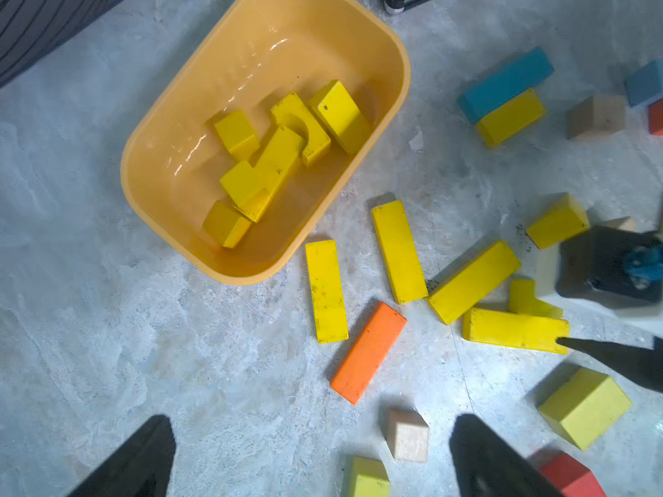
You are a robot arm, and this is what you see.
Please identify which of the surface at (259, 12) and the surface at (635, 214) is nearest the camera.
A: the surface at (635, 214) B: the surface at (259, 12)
B
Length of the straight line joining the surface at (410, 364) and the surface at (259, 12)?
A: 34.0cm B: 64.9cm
A
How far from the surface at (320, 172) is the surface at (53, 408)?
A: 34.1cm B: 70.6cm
A
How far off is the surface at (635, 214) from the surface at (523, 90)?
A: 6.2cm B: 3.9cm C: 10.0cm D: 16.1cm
D
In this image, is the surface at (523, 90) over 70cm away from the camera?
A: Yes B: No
B
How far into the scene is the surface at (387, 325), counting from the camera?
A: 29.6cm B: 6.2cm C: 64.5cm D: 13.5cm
A
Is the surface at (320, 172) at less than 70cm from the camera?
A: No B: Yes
B
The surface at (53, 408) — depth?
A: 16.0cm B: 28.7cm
B
